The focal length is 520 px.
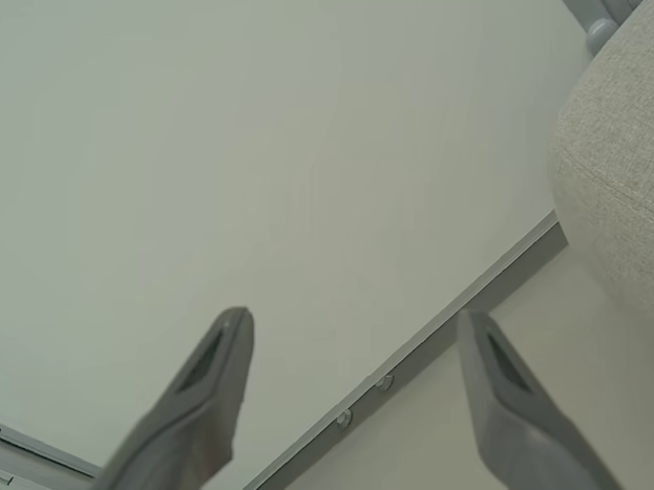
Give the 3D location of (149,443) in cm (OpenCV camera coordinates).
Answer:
(-2.7, 3.0, 7.5)

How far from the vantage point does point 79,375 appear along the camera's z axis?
0.758 meters

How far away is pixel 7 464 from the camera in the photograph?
0.754 meters

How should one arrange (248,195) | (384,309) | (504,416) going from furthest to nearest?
(384,309) → (248,195) → (504,416)

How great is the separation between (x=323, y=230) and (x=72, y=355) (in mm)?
412

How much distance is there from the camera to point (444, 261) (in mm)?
735

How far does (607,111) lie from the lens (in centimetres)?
32.5

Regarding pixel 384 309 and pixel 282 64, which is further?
pixel 384 309

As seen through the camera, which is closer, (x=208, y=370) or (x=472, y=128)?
(x=208, y=370)

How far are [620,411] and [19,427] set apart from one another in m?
0.853

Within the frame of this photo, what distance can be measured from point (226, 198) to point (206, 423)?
598 millimetres

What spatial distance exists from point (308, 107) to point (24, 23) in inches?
12.31

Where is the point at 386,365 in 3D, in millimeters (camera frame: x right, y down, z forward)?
(97, 194, 809)

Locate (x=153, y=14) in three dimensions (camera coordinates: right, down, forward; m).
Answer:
(-0.185, -0.247, 0.566)

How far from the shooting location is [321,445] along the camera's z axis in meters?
0.938

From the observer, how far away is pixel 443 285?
29.64 inches

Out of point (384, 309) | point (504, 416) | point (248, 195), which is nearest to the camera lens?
point (504, 416)

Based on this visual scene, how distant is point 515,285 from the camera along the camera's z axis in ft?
2.591

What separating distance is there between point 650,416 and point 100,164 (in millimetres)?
681

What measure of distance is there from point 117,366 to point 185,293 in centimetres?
16.9

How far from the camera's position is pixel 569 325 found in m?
0.667

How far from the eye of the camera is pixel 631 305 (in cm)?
32.2

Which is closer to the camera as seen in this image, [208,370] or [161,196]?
[208,370]
